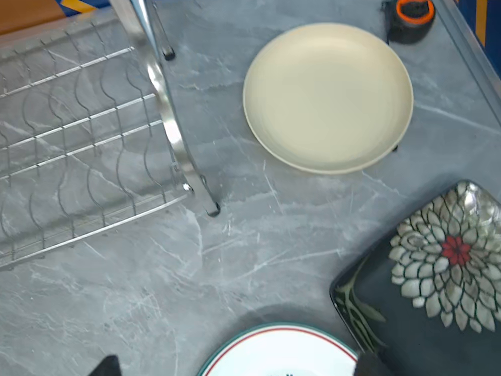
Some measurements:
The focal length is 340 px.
**To slide the plain cream plate at pixel x=328, y=97 to the nearest side edge of the photo, which way should it move, left or right?
[A] right [B] left**
A

**Does hugging the left side of the frame give less or more clearance from the black floral plate at pixel x=482, y=305 than hugging the right side?
[A] more [B] less**
A

